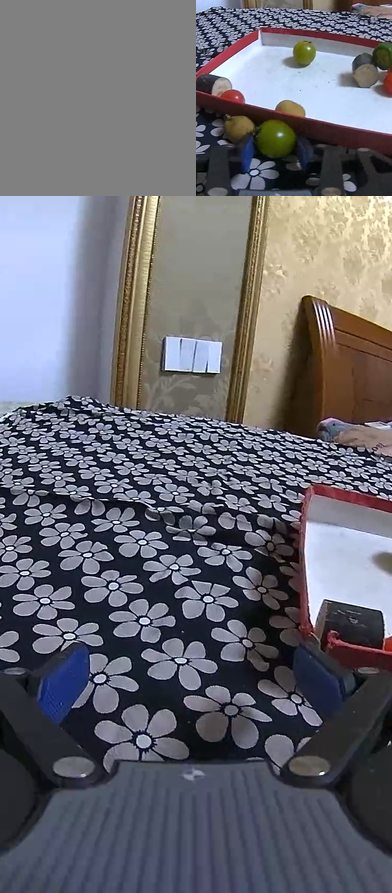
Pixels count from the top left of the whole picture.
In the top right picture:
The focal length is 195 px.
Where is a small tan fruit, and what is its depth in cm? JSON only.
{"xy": [238, 128], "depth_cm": 16.9}
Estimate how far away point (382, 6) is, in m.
1.04
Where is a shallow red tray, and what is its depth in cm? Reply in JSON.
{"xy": [358, 133], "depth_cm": 13.9}
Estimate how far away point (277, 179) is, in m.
0.14
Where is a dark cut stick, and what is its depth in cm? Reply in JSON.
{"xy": [365, 71], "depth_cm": 21.7}
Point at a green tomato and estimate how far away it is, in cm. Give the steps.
Location: (304, 53)
Endpoints: (304, 40), (304, 67)
Apparent size = 67 - 40 = 27 px
Physical size ≈ 3.9 cm
Depth = focal length · physical size / apparent size = 195 · 3.9 / 27 = 28.2 cm
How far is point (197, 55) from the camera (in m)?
0.36
